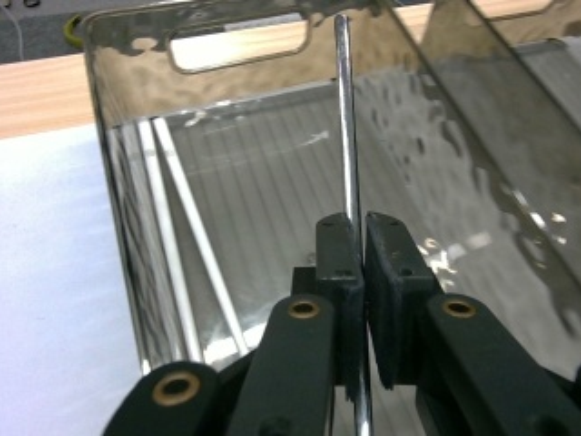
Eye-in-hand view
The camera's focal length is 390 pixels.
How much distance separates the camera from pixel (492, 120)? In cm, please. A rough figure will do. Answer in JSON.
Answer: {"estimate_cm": 22}
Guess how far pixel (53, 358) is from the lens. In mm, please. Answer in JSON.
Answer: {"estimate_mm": 192}
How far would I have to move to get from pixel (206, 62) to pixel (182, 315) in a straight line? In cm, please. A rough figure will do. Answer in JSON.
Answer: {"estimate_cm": 15}
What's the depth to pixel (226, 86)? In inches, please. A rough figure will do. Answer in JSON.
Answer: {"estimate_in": 10}
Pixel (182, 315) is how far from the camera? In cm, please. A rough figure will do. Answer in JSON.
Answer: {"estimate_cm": 20}
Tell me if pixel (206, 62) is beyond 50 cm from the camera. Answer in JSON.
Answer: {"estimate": false}
